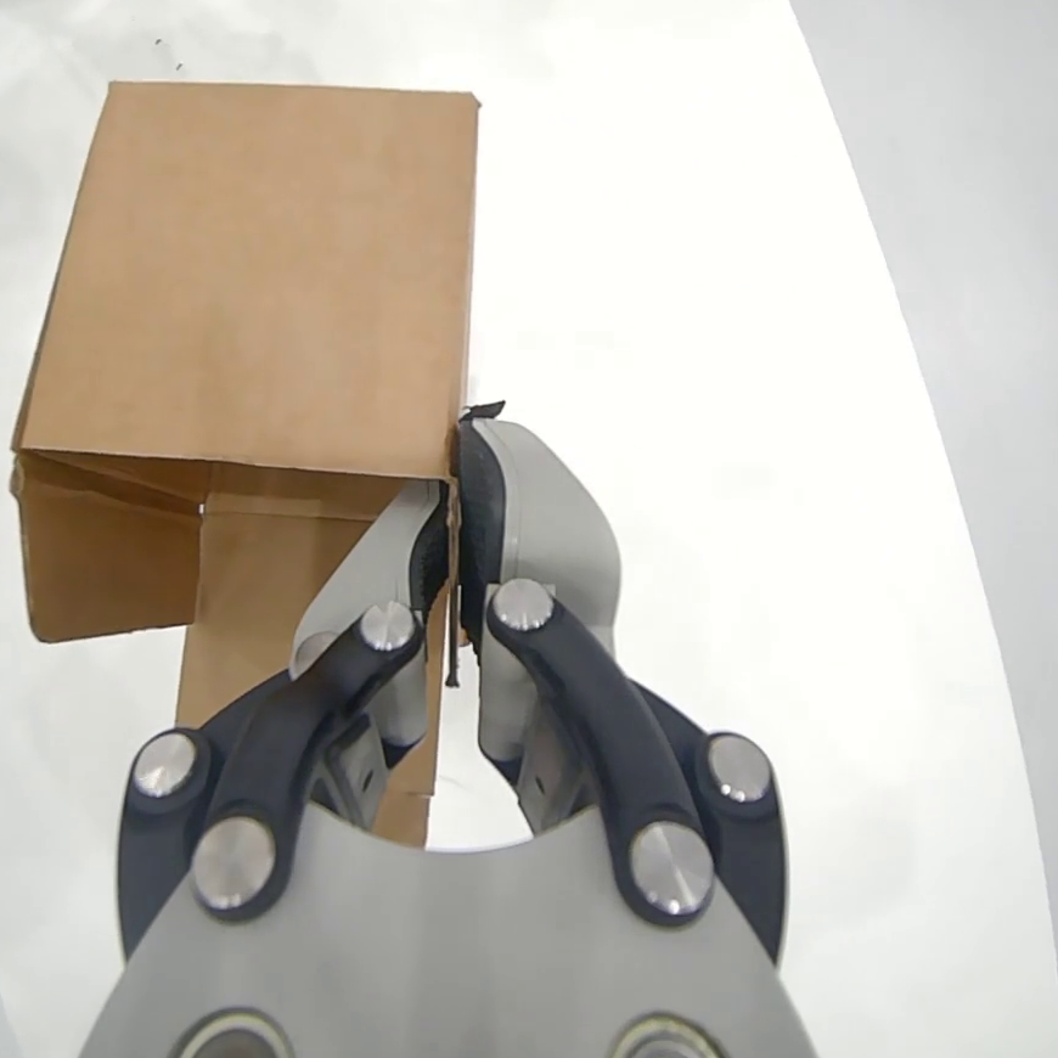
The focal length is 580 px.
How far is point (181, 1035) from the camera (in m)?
0.044
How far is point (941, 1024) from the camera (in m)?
0.270
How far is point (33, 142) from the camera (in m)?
0.337
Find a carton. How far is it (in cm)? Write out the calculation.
Location: (257, 337)
Endpoints: (24, 394), (458, 415)
Apparent size = sqrt((458 - 24)^2 + (415 - 394)^2) = 435 px
Actual size: about 8.1 cm
Distance from the camera = focal length * actual size / apparent size = 580 * 8.1 / 435 = 10.8 cm
